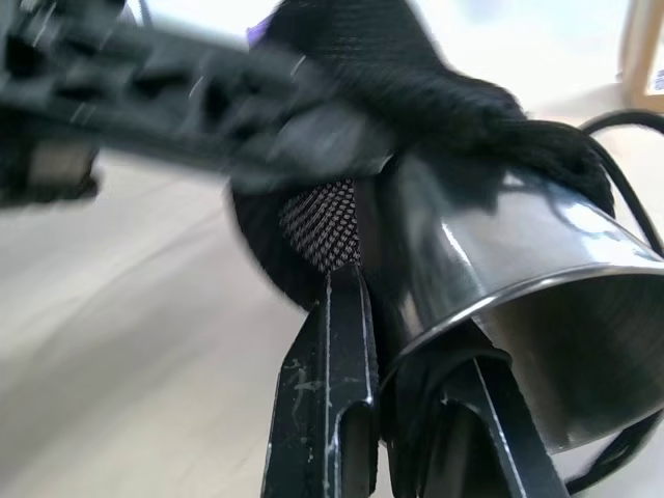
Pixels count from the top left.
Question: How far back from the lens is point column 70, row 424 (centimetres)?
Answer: 14.9 centimetres

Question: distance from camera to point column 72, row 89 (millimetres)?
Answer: 73 millimetres

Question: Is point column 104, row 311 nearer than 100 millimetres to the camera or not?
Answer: No

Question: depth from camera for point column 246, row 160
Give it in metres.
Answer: 0.071 metres

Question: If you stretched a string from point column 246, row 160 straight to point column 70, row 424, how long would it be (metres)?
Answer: 0.138 metres

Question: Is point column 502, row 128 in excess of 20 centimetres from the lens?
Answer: No

